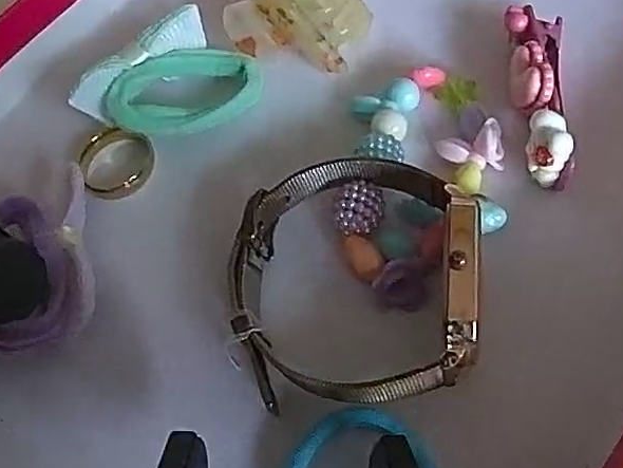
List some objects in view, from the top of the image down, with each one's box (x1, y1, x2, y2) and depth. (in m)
- pink hair clip: [504, 4, 574, 188]; 0.153 m
- mint green hair tie: [102, 49, 262, 137]; 0.175 m
- colorful beaded bracelet: [333, 67, 446, 312]; 0.150 m

